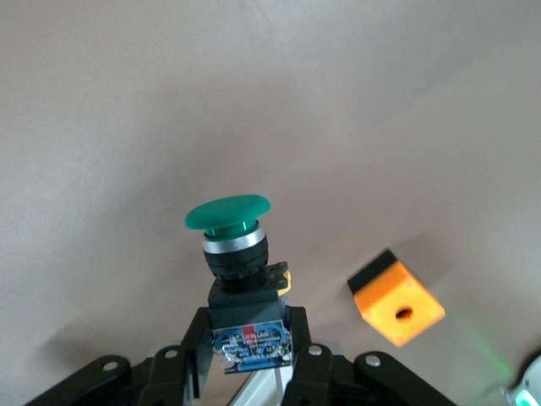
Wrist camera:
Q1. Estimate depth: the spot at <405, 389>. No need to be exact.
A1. 9 centimeters or so.

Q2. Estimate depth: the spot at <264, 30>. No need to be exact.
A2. 30 centimeters or so.

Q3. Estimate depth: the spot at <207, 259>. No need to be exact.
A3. 15 centimeters or so.

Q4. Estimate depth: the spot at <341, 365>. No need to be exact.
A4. 11 centimeters or so.

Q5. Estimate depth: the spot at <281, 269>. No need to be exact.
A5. 17 centimeters or so.

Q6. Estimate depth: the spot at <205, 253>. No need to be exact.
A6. 15 centimeters or so.

